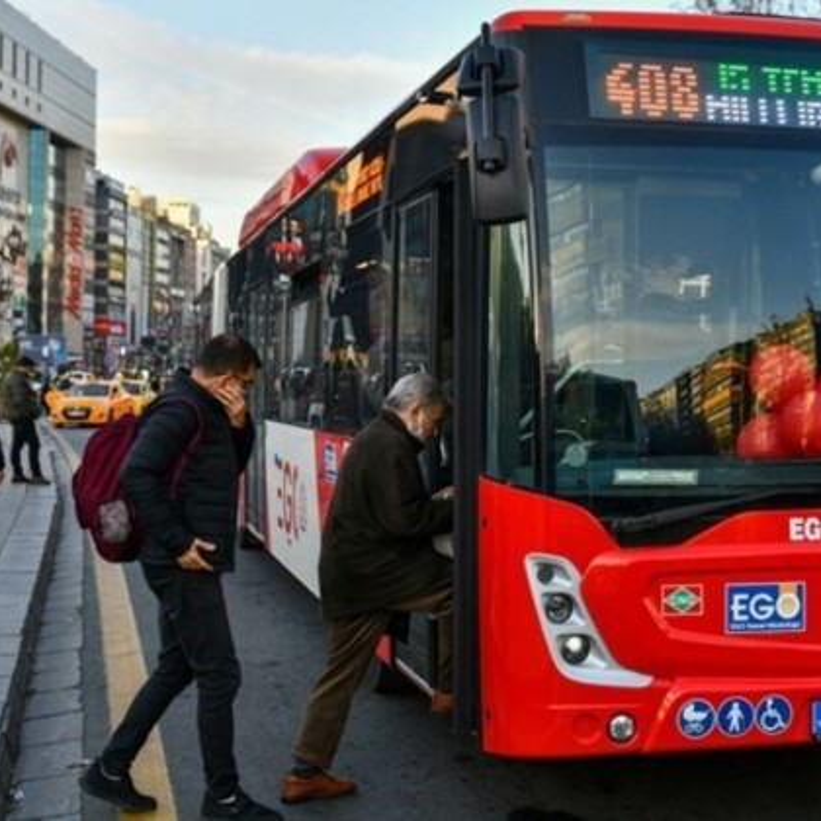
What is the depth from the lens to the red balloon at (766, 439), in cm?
417.6
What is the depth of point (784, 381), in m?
4.227
